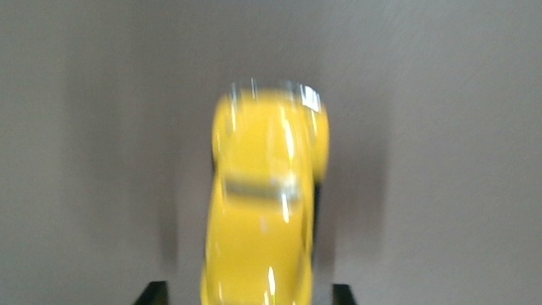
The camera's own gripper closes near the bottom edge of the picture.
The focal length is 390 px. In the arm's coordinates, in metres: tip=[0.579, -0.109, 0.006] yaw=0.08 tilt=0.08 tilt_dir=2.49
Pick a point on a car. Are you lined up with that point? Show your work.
Car: at (271, 131)
Spot straight below the gripper: (252, 300)
Error right in the image ≈ 0.011 m
Error up in the image ≈ 0.071 m
Image right, in the arm's axes = (cos(yaw), sin(yaw)) = (cos(0.08), sin(0.08)) = (0.997, 0.080)
Image up, in the arm's axes = (-sin(yaw), cos(yaw)) = (-0.080, 0.997)
Move = error right · image right + error up · image up = 0.011 · (0.997, 0.080) + 0.071 · (-0.080, 0.997) = (0.005, 0.072) m
New position = tip + move = (0.579, -0.109) + (0.005, 0.072) = (0.584, -0.037) m
Distance to move = √(0.005² + 0.072²) = 0.072 m
Lined up (within 0.02 m)? 0.072 ≥ 0.02, so no
